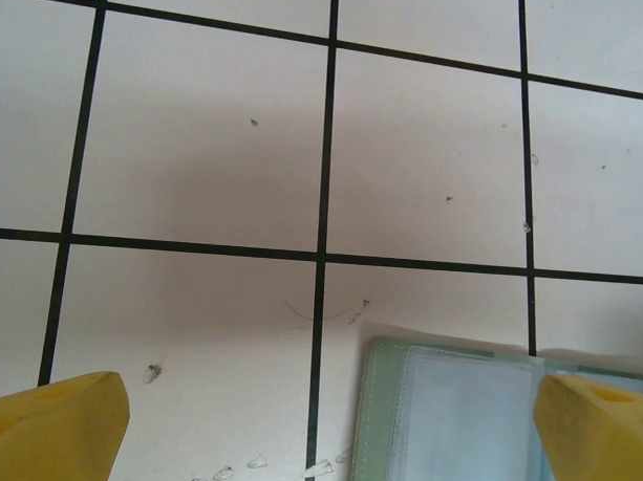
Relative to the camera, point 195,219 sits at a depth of 168 millimetres.
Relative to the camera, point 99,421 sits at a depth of 84 millimetres.
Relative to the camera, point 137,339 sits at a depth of 158 millimetres.
